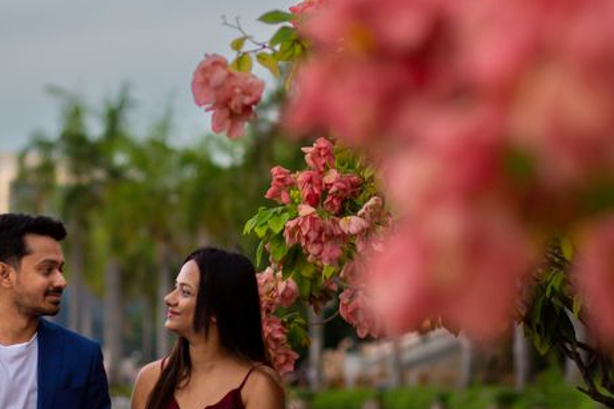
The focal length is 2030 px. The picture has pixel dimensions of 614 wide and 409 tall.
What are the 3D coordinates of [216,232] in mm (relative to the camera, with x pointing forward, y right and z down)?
(67501, -3006, 929)

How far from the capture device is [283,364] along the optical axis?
638 centimetres

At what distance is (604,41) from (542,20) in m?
0.05

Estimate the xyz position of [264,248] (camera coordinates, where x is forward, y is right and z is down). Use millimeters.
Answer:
(6390, -134, 138)

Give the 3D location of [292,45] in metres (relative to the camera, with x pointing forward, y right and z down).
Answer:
(4.87, -0.04, -0.38)

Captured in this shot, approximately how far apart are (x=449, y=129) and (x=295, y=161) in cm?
5449

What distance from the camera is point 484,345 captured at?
241 cm

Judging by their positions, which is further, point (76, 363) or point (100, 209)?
point (100, 209)

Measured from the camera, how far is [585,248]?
5.11 feet

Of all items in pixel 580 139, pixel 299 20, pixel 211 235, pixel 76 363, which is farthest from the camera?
pixel 211 235

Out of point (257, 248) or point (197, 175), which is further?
point (197, 175)

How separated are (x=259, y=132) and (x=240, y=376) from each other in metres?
52.6

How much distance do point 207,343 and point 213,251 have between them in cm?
27

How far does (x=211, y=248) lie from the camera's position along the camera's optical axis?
231 inches

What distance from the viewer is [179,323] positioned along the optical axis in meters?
5.76

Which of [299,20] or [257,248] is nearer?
[299,20]

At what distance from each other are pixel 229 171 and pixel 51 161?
34.9ft

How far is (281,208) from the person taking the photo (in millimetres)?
6274

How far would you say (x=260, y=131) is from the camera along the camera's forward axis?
192 feet

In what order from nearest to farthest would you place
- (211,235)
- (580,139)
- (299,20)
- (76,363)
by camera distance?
(580,139)
(299,20)
(76,363)
(211,235)

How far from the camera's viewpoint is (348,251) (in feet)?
18.9

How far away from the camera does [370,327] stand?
554cm

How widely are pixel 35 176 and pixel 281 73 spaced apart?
70.3 metres
